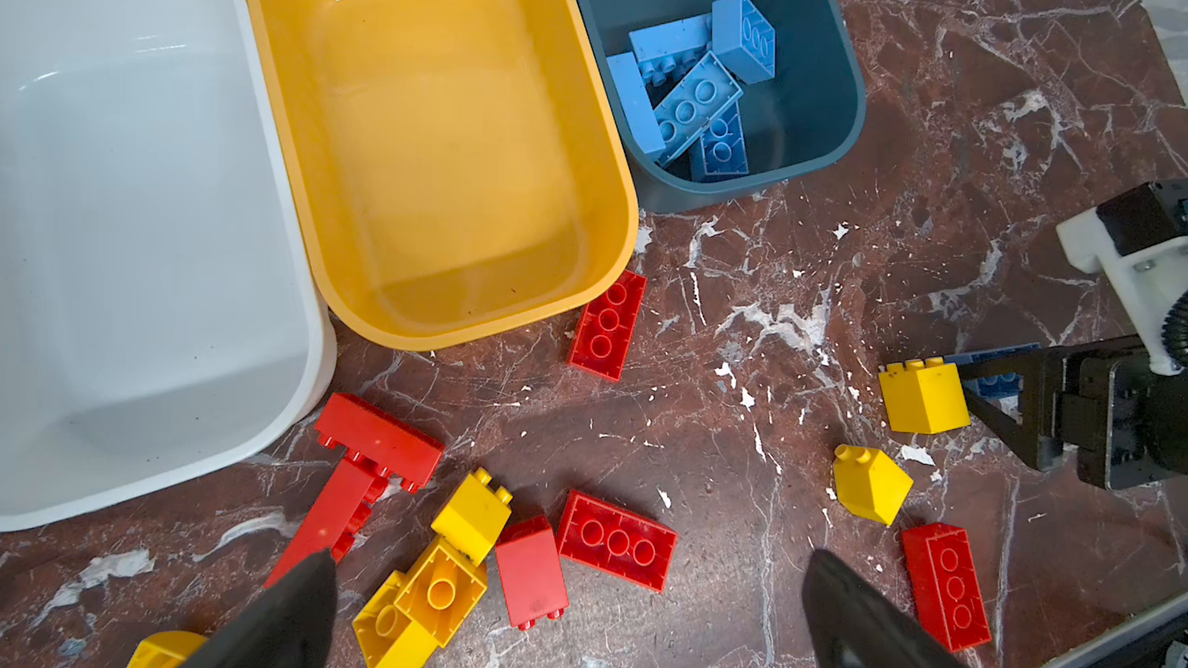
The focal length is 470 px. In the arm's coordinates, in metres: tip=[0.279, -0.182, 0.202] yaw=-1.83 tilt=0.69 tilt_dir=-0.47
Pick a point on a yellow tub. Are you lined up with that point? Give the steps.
Yellow tub: at (467, 200)
Where the gripper would land if lowered vertically: (508, 473)
Offset right in the picture ~ -0.029 m
Offset up in the picture ~ 0.157 m
Picture right, in the arm's axes = (cos(yaw), sin(yaw)) = (cos(-1.83), sin(-1.83)) = (-0.256, -0.967)
Picture up, in the arm's axes = (-sin(yaw), cos(yaw)) = (0.967, -0.256)
Move = offset right * picture right + offset up * picture up = -0.029 * (-0.256, -0.967) + 0.157 * (0.967, -0.256) = (0.159, -0.012) m
New position = tip + move = (0.279, -0.182) + (0.159, -0.012) = (0.438, -0.194) m
Distance to move = sqrt(0.159**2 + (-0.012)**2) = 0.159 m
Lined up (within 0.02 m)? 0.159 >= 0.02, so no
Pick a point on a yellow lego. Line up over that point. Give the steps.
Yellow lego: at (922, 386)
Where the gripper would land if lowered vertically: (508, 473)
Offset right in the picture ~ 0.266 m
Offset up in the picture ~ 0.048 m
Picture right, in the arm's axes = (cos(yaw), sin(yaw)) = (cos(-1.83), sin(-1.83)) = (-0.256, -0.967)
Picture up, in the arm's axes = (-sin(yaw), cos(yaw)) = (0.967, -0.256)
Move = offset right * picture right + offset up * picture up = 0.266 * (-0.256, -0.967) + 0.048 * (0.967, -0.256) = (-0.022, -0.270) m
New position = tip + move = (0.279, -0.182) + (-0.022, -0.270) = (0.257, -0.452) m
Distance to move = sqrt((-0.022)**2 + (-0.270)**2) = 0.271 m
Lined up before moving (within 0.02 m)? 0.271 >= 0.02, so no
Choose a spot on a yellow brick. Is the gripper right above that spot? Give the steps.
Yellow brick: at (397, 643)
Where the gripper would land if lowered vertically: (508, 473)
Offset right in the picture ~ -0.054 m
Offset up in the picture ~ -0.071 m
Picture right, in the arm's axes = (cos(yaw), sin(yaw)) = (cos(-1.83), sin(-1.83)) = (-0.256, -0.967)
Picture up, in the arm's axes = (-sin(yaw), cos(yaw)) = (0.967, -0.256)
Move = offset right * picture right + offset up * picture up = -0.054 * (-0.256, -0.967) + (-0.071) * (0.967, -0.256) = (-0.055, 0.070) m
New position = tip + move = (0.279, -0.182) + (-0.055, 0.070) = (0.224, -0.112) m
Distance to move = sqrt((-0.055)**2 + 0.070**2) = 0.089 m
Lined up (within 0.02 m)? 0.089 >= 0.02, so no
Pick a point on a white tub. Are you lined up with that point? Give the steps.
White tub: at (119, 342)
Where the gripper would land if lowered vertically: (508, 473)
Offset right in the picture ~ -0.212 m
Offset up in the picture ~ 0.068 m
Picture right, in the arm's axes = (cos(yaw), sin(yaw)) = (cos(-1.83), sin(-1.83)) = (-0.256, -0.967)
Picture up, in the arm's axes = (-sin(yaw), cos(yaw)) = (0.967, -0.256)
Move = offset right * picture right + offset up * picture up = -0.212 * (-0.256, -0.967) + 0.068 * (0.967, -0.256) = (0.120, 0.188) m
New position = tip + move = (0.279, -0.182) + (0.120, 0.188) = (0.399, 0.006) m
Distance to move = sqrt(0.120**2 + 0.188**2) = 0.223 m
Lined up (within 0.02 m)? 0.223 >= 0.02, so no
